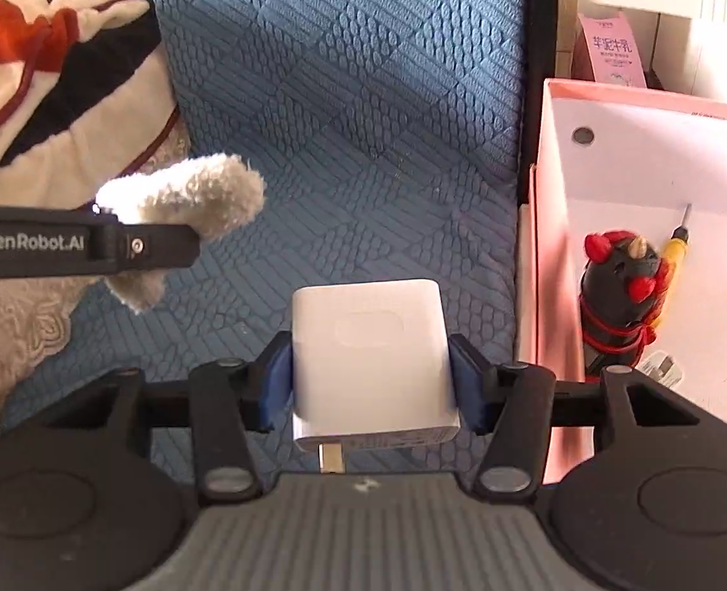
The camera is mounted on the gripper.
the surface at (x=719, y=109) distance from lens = 28 centimeters
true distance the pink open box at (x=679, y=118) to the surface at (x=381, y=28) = 26 centimeters
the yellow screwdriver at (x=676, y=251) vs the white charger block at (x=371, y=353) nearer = the white charger block
